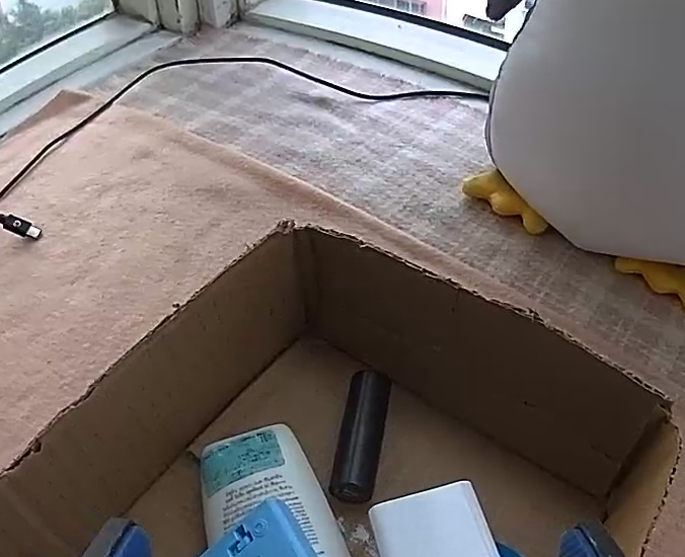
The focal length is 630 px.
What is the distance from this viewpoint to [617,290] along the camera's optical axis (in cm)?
30.8

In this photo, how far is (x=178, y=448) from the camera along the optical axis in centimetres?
24.0

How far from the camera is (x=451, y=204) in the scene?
35.9 cm

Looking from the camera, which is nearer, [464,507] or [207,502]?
[464,507]

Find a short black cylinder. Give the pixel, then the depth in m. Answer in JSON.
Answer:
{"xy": [361, 433], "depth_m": 0.226}

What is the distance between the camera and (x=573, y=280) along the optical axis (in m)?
0.313

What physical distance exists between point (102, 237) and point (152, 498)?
17.4 cm

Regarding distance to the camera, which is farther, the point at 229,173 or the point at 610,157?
the point at 229,173

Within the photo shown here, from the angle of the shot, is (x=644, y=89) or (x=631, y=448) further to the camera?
(x=644, y=89)

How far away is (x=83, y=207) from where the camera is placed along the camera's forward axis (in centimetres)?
37.0

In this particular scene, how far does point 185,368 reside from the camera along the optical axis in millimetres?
229

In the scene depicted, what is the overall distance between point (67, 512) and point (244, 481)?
68mm

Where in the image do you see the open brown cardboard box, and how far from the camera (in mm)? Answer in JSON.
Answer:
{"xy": [614, 459], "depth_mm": 206}

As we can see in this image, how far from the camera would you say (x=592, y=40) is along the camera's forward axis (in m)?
0.266

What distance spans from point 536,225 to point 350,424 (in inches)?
6.73

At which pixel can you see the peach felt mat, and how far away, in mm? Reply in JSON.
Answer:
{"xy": [188, 226], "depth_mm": 348}

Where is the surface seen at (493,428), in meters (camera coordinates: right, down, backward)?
(0.060, 0.059, -0.238)

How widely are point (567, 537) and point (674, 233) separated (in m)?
0.235

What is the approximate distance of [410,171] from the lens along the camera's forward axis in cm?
38.3

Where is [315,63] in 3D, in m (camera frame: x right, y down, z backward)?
(-0.022, -0.176, -0.491)
